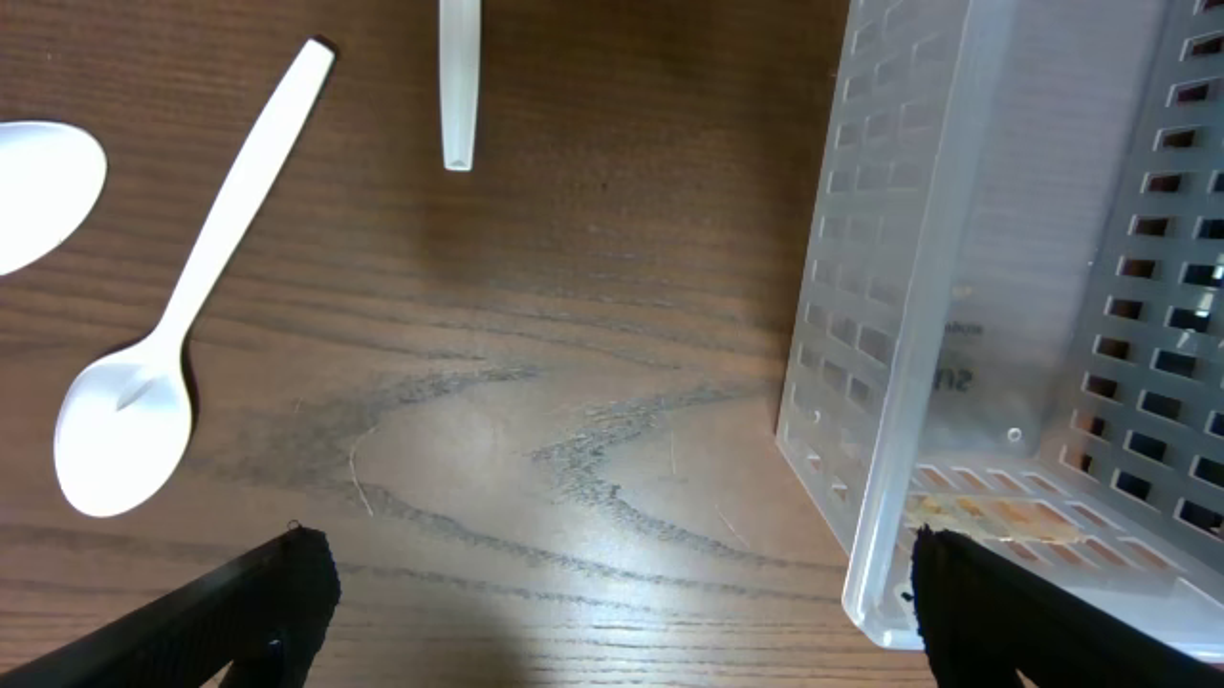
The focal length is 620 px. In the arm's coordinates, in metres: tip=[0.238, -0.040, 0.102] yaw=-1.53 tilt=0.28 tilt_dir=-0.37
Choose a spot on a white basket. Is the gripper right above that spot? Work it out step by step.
White basket: at (1014, 278)
Spot straight below the gripper: (575, 378)
Gap right in the picture ≈ 0.151 m
Gap up in the picture ≈ 0.034 m
Picture right, in the arm's axes = (cos(yaw), sin(yaw)) = (cos(-1.53), sin(-1.53)) = (0.041, -0.999)
Picture up, in the arm's axes = (-sin(yaw), cos(yaw)) = (0.999, 0.041)
Move = gap right × picture right + gap up × picture up = 0.151 × (0.041, -0.999) + 0.034 × (0.999, 0.041) = (0.040, -0.149) m
Goal = tip + move = (0.238, -0.040) + (0.040, -0.149) = (0.278, -0.189) m
Length of the move = √(0.040² + (-0.149)²) = 0.154 m
Lined up (within 0.02 m)? 0.154 ≥ 0.02, so no
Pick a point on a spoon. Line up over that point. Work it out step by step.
Spoon: at (52, 159)
Spot straight below the gripper: (575, 378)
Gap right in the picture ≈ -0.149 m
Gap up in the picture ≈ 0.068 m
Picture right, in the arm's axes = (cos(yaw), sin(yaw)) = (cos(-1.53), sin(-1.53)) = (0.041, -0.999)
Picture up, in the arm's axes = (-sin(yaw), cos(yaw)) = (0.999, 0.041)
Move = gap right × picture right + gap up × picture up = -0.149 × (0.041, -0.999) + 0.068 × (0.999, 0.041) = (0.062, 0.152) m
Goal = tip + move = (0.238, -0.040) + (0.062, 0.152) = (0.300, 0.112) m
Length of the move = √(0.062² + 0.152²) = 0.164 m
Lined up before moving (within 0.02 m)? 0.164 ≥ 0.02, so no
